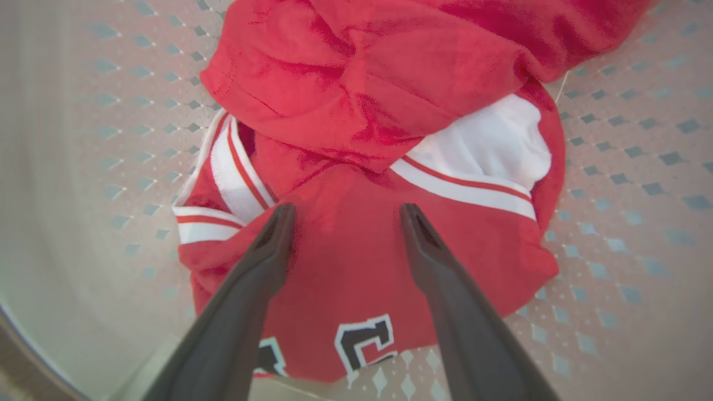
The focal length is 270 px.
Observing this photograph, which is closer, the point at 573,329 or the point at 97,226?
the point at 573,329

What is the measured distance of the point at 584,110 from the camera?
0.119 m

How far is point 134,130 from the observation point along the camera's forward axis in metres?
0.133

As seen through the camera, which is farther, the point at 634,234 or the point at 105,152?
the point at 105,152

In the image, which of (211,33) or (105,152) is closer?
(105,152)

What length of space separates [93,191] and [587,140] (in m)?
0.218

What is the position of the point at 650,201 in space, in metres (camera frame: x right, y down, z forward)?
(0.096, 0.003, 0.084)

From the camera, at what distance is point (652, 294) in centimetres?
7.6

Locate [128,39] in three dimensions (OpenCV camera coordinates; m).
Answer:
(-0.104, -0.070, 0.120)

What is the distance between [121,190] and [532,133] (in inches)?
7.76

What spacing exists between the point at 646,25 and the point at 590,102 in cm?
3.3

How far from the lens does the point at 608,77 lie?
4.35 inches

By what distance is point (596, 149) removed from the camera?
4.28 inches

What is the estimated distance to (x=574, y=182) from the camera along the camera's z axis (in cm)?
11.5

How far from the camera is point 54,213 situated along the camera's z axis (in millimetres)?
101

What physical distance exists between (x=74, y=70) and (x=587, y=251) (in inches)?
8.39

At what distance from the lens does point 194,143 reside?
6.59 inches
